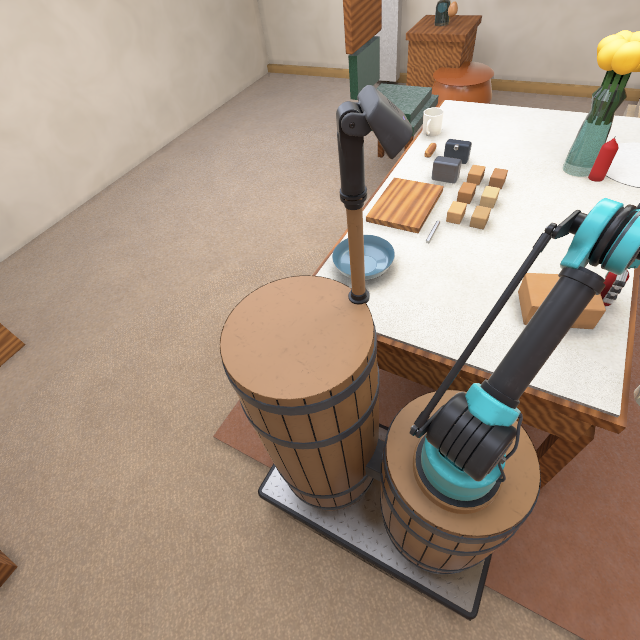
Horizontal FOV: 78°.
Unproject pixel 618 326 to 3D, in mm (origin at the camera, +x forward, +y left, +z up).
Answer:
(1146, -871, -19)

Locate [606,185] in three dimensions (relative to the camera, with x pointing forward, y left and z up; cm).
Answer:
(156.2, -114.0, 53.5)

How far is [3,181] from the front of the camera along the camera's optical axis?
9.262ft

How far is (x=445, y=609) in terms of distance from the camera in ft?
4.45

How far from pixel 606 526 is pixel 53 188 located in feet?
13.20

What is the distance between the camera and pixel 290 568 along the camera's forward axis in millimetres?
1487

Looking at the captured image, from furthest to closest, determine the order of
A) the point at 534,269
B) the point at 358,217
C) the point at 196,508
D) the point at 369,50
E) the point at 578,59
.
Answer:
the point at 578,59, the point at 369,50, the point at 196,508, the point at 534,269, the point at 358,217

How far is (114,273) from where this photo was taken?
2725mm

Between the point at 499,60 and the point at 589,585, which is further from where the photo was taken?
the point at 499,60

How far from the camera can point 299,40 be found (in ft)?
14.64

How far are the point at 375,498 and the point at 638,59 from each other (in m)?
1.72

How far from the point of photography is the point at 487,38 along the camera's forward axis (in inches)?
142.59

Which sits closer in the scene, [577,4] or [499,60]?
[577,4]

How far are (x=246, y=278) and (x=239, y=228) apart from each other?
549 millimetres

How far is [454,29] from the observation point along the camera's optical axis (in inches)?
124.80

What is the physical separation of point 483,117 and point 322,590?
227.6 cm

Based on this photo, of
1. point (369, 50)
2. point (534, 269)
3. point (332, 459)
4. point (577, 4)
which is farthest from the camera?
point (577, 4)

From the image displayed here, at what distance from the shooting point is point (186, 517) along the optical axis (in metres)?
1.65

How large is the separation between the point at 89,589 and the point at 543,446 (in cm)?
177.6

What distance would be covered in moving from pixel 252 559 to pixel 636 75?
14.958 feet

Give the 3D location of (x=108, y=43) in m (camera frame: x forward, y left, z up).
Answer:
(3.155, 1.700, 2.222)

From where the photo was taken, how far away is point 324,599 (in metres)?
1.41

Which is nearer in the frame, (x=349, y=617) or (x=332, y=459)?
(x=332, y=459)
